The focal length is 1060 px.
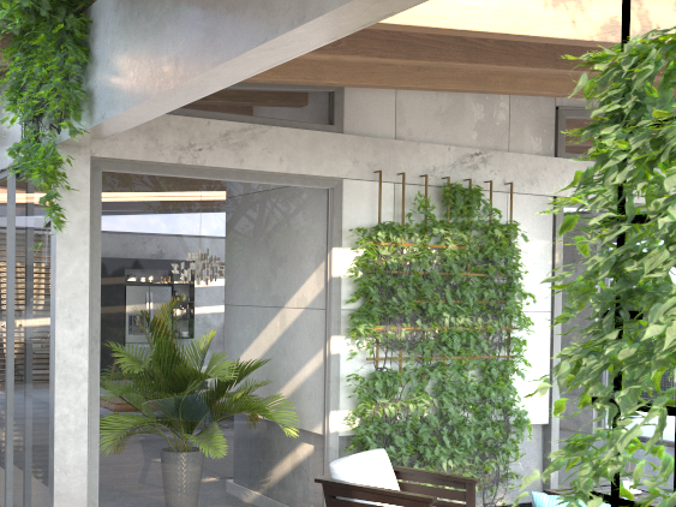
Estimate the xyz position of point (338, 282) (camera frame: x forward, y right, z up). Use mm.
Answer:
(7884, 3, -218)

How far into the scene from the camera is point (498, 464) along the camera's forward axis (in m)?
8.32

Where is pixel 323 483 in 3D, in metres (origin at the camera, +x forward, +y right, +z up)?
(6.57, -0.09, -1.42)

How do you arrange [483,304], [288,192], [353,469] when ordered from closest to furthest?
[353,469]
[288,192]
[483,304]

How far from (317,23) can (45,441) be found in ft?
15.9

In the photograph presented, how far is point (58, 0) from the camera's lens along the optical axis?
6313 mm

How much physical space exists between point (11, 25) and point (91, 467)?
9.11 ft

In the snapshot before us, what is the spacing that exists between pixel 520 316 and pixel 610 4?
117 inches

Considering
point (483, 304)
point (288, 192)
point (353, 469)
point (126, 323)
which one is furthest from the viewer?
point (483, 304)

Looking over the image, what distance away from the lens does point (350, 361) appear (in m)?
7.94

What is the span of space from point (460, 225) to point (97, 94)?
312 centimetres

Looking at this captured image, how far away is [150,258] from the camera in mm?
7309

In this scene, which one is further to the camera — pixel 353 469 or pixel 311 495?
pixel 311 495

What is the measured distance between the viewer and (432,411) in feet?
27.1

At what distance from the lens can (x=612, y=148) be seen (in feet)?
7.47

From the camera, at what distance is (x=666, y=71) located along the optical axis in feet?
7.22

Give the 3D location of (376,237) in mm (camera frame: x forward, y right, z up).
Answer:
(7947, 288, 119)

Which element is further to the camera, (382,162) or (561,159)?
(561,159)

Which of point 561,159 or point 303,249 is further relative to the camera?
point 561,159

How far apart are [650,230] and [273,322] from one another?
569cm

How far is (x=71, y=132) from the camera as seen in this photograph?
6221 millimetres

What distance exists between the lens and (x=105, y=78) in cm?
600

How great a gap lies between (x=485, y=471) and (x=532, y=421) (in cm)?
65
